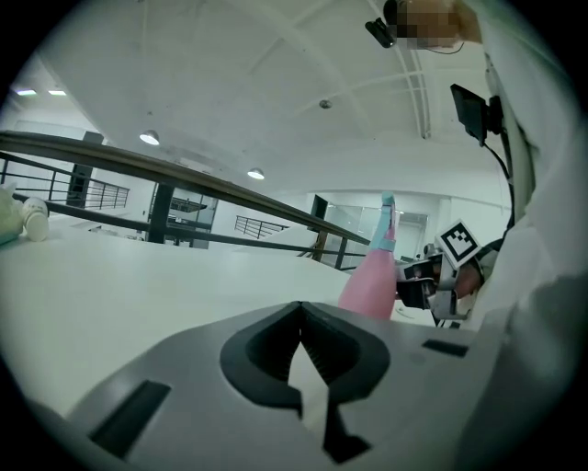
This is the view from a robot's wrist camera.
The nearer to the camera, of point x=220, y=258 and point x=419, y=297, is point x=419, y=297.
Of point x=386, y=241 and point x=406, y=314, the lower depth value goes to point x=386, y=241.
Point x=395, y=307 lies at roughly 33 centimetres from the camera.
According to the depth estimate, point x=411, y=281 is 16 centimetres from the camera.
